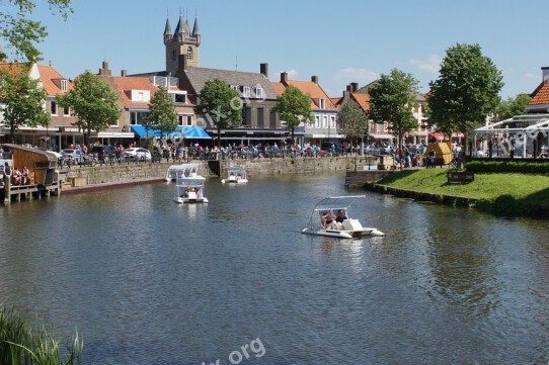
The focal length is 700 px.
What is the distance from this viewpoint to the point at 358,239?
105 feet

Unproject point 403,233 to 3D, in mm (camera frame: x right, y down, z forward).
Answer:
(6104, 2385, 33611)

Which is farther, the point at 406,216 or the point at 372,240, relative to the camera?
the point at 406,216

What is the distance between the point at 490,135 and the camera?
55.2 metres

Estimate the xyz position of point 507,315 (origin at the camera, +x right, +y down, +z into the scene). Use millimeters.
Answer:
(6172, 3530, 19051)

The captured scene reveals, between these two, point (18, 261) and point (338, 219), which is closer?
point (18, 261)

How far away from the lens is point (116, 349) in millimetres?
15766

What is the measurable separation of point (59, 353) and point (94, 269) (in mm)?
9435

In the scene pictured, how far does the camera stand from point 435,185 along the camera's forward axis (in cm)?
5070

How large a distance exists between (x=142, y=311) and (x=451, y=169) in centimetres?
3774

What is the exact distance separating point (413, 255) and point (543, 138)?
3786 centimetres

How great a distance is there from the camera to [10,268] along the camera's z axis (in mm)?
24380

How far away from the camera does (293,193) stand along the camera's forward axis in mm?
57628

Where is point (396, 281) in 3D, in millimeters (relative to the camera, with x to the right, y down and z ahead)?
(3934, 3200, 22997)

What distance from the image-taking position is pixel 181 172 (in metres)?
67.1

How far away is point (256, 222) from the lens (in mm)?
37930

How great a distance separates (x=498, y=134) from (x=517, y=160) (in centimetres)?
1336

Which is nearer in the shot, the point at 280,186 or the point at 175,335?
the point at 175,335

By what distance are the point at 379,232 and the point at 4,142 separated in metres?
51.0

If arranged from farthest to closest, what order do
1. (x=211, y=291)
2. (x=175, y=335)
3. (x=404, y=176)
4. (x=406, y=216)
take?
(x=404, y=176) > (x=406, y=216) > (x=211, y=291) > (x=175, y=335)

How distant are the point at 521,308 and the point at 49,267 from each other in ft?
51.4

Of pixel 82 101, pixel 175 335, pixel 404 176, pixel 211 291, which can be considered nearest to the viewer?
pixel 175 335

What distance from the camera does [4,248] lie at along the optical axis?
28.3 meters
